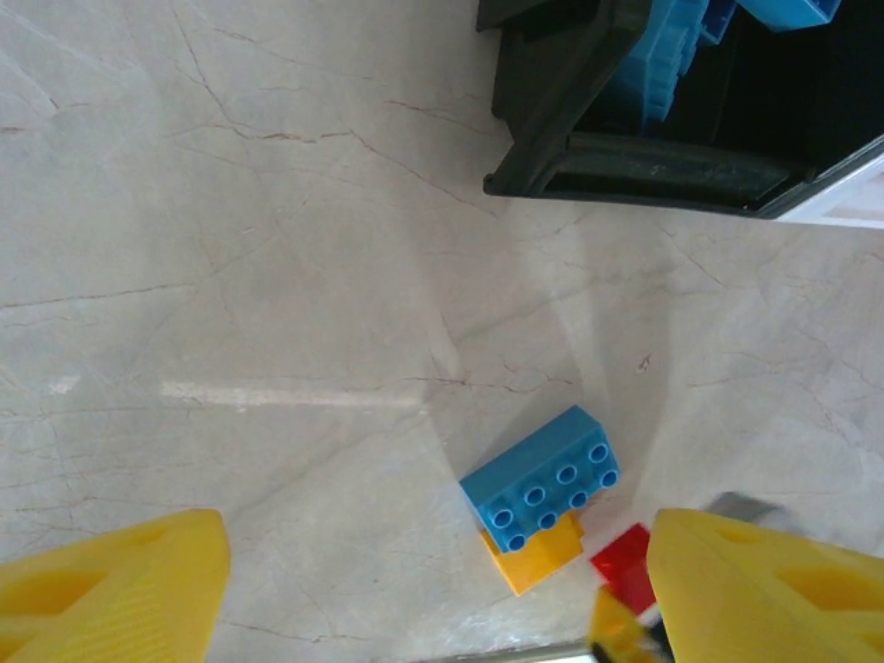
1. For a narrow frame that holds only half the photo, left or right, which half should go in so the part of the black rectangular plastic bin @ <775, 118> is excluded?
Left.
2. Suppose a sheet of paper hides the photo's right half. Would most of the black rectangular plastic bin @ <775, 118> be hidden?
Yes.
